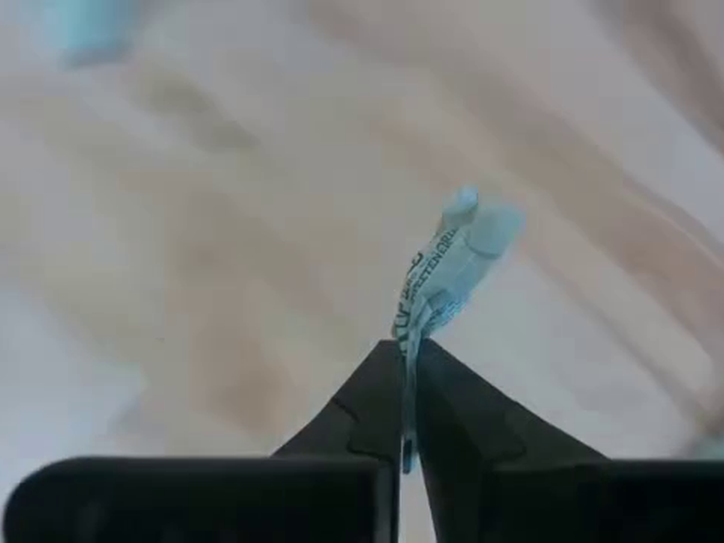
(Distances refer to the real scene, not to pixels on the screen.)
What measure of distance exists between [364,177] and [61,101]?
0.296 ft

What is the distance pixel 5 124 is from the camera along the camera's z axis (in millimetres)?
140

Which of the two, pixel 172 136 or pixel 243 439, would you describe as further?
pixel 243 439

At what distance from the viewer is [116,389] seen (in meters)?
0.165

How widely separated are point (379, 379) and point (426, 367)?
0.011 m

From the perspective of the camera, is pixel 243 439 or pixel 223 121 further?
pixel 243 439

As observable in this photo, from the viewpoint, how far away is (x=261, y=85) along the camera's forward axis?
0.461 feet

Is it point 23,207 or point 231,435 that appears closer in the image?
point 23,207

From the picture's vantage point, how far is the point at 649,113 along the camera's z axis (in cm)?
14.7

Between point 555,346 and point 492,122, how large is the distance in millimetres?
78

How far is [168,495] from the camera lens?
0.035 metres

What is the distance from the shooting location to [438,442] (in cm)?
8.0

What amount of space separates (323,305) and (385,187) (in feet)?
0.140

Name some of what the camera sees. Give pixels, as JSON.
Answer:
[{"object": "sachet", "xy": [441, 263]}]

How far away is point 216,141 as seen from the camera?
144 mm

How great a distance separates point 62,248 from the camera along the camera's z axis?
15.1 centimetres

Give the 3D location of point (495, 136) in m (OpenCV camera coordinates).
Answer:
(0.040, -0.041, 0.147)

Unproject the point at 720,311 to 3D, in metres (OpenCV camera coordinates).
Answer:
(0.122, 0.014, 0.166)
